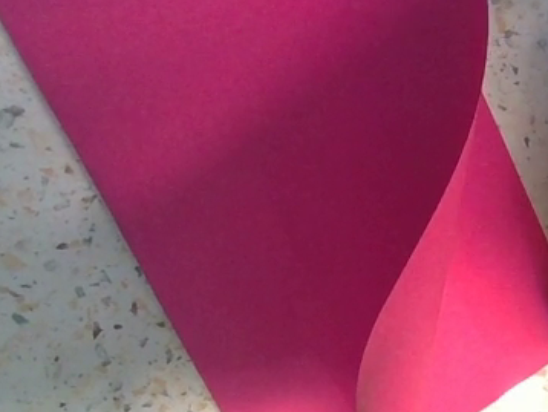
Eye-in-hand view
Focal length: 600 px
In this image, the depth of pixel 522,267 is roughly 15.1 centimeters.
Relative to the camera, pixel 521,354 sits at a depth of 15.0 centimeters.
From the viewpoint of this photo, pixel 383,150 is 14.6 centimeters away.
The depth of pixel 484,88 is 15.1 centimeters.
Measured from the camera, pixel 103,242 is 13.5 centimeters away.
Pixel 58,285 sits 13.3 centimeters from the camera.
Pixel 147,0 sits 13.8 centimeters from the camera.
